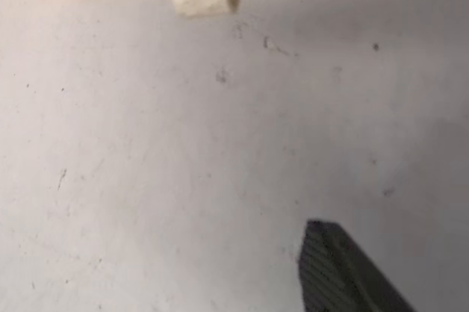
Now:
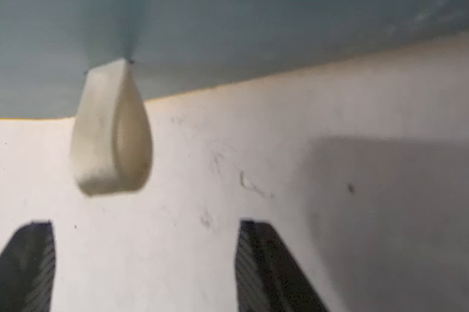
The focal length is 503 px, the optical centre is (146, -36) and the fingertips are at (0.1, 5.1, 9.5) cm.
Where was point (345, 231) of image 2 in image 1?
[367, 81]
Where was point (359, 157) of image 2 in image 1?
[387, 23]
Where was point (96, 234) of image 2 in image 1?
[89, 94]
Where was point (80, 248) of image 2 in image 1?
[67, 107]
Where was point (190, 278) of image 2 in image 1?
[202, 125]
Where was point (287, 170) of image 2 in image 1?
[314, 35]
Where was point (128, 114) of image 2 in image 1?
out of view
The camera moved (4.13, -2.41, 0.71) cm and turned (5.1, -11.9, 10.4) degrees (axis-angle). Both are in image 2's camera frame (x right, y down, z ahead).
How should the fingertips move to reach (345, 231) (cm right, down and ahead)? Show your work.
In image 1: (367, 81)
Lens distortion: small
Without the rotation = (367, 81) rotated by (-5.1, 11.9, -10.4) degrees = (539, 89)
Shift in x = 539 - 345 = 194 px
Pixels from centre = 539 - 146 = 393 px
Depth = (focal length * move right - pixels from centre * move ahead) / shift = (503 * 4.13 - 393 * 0.71) / 194 = (2077.39 - 279.03) / 194 = 1798.36 / 194 = 9.3 cm
Right of the camera: about 3.7 cm
Down from the camera: about 4.6 cm
From the fingertips = (right, down, depth) - fingertips = (3.7, 4.6, 9.3) - (0.1, 5.1, 9.5) = (3.6, -0.5, -0.2) cm
Between the fingers? maybe
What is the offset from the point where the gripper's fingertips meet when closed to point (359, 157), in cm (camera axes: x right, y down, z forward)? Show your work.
In image 1: (387, 23)
Lens distortion: small
Without the rotation = (387, 23) rotated by (-5.1, 11.9, -10.4) degrees = (548, 18)
Shift in x = 548 - 359 = 189 px
Pixels from centre = 548 - 146 = 402 px
Depth = (focal length * move right - pixels from centre * move ahead) / shift = (503 * 4.13 - 402 * 0.71) / 189 = (2077.39 - 285.42) / 189 = 1791.97 / 189 = 9.5 cm
Right of the camera: about 4.1 cm
Down from the camera: about 3.4 cm
From the fingertips = (right, down, depth) - fingertips = (4.1, 3.4, 9.5) - (0.1, 5.1, 9.5) = (4.0, -1.7, 0.0) cm
Between the fingers? maybe
